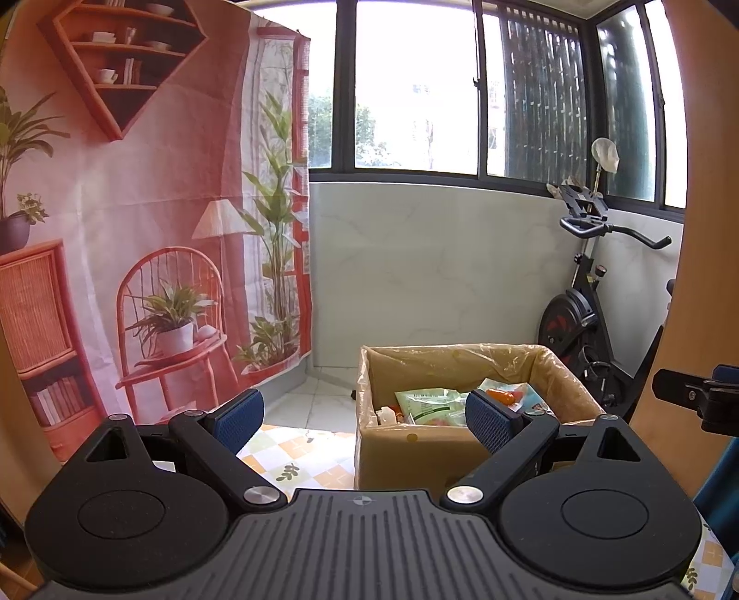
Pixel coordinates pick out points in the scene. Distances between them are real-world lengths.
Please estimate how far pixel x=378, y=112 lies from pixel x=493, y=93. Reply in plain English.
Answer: Just about 65cm.
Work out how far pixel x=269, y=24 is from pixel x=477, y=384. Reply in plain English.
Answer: I get 140cm.
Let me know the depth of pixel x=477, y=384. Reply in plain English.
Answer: I'd say 51cm.
